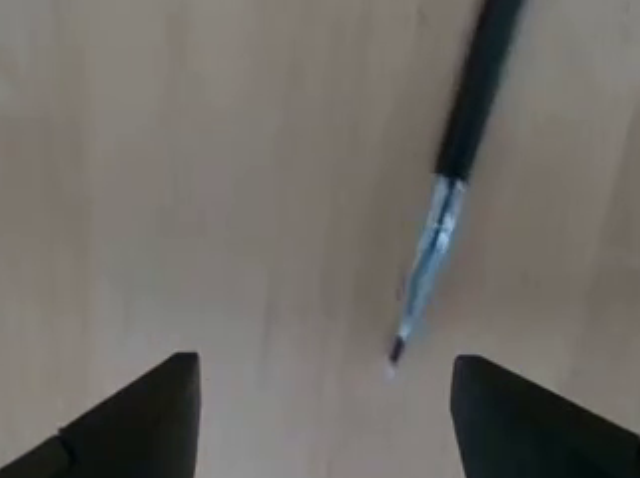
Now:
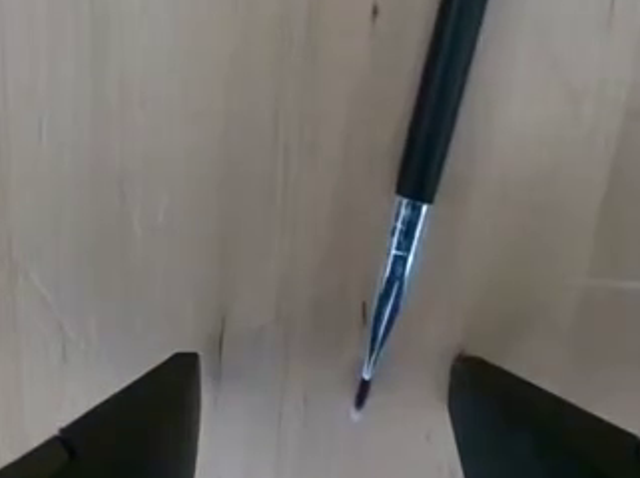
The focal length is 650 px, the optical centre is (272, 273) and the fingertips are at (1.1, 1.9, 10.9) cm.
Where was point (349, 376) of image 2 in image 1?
[385, 339]
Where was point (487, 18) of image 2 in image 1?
[522, 21]
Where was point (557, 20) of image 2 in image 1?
[579, 25]
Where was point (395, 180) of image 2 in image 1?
[435, 161]
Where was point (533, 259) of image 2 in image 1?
[551, 235]
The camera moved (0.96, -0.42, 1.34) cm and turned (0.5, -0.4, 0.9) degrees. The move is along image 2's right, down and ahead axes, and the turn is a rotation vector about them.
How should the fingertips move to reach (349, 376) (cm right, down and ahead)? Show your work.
Same point in image 1: (385, 339)
Lens distortion: small
Without the rotation = (385, 339) rotated by (-0.5, 0.4, -0.9) degrees = (391, 343)
Shift in x = 391 - 349 = 42 px
Pixels from centre = 391 - 272 = 119 px
Depth = (focal length * move right - pixels from centre * move ahead) / shift = (650 * 0.96 - 119 * 1.34) / 42 = (624 - 159.46) / 42 = 464.54 / 42 = 11.1 cm
Right of the camera = (x - centre x) * depth / focal length = (349 - 272) * 11.1 / 650 = 1.3 cm
Down from the camera = (y - centre y) * depth / focal length = (376 - 273) * 11.1 / 650 = 1.8 cm
From the fingertips = (right, down, depth) - fingertips = (1.3, 1.8, 11.1) - (1.1, 1.9, 10.9) = (0.2, -0.1, 0.2) cm
Between the fingers? yes
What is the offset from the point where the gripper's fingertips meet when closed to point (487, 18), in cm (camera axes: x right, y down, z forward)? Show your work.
Same point in image 1: (522, 21)
Lens distortion: small
Without the rotation = (522, 21) rotated by (-0.5, 0.4, -0.9) degrees = (522, 23)
Shift in x = 522 - 487 = 35 px
Pixels from centre = 522 - 272 = 250 px
Depth = (focal length * move right - pixels from centre * move ahead) / shift = (650 * 0.96 - 250 * 1.34) / 35 = (624 - 335) / 35 = 289 / 35 = 8.3 cm
Right of the camera = (x - centre x) * depth / focal length = (487 - 272) * 8.3 / 650 = 2.7 cm
Down from the camera = (y - centre y) * depth / focal length = (18 - 273) * 8.3 / 650 = -3.3 cm
From the fingertips = (right, down, depth) - fingertips = (2.7, -3.3, 8.3) - (1.1, 1.9, 10.9) = (1.6, -5.2, -2.6) cm
Between the fingers? no
